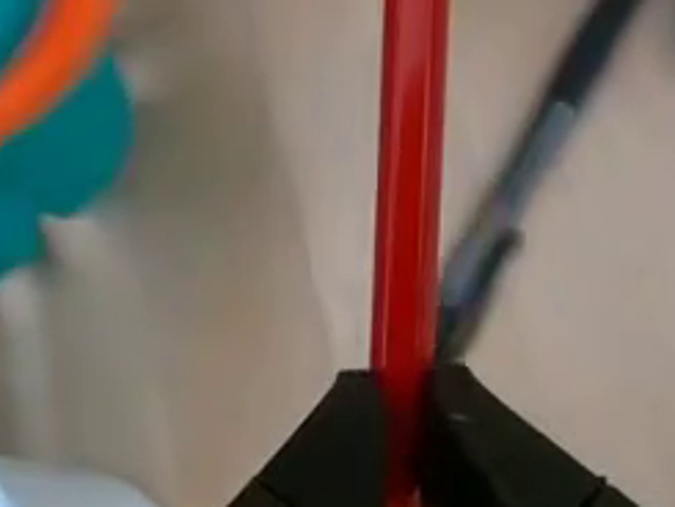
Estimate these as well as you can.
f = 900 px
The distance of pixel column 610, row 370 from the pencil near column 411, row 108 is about 13.9 centimeters.
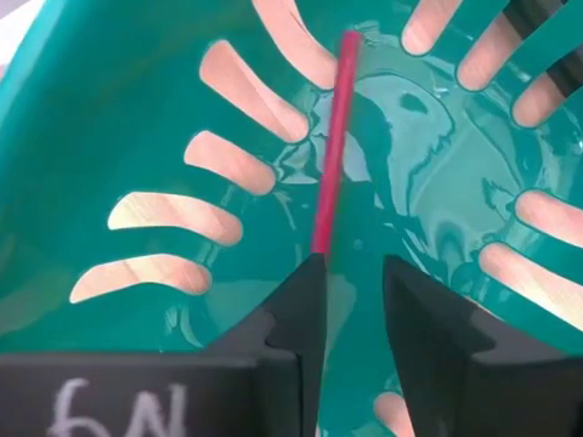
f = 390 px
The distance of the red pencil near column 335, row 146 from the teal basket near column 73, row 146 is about 9.0 centimeters.
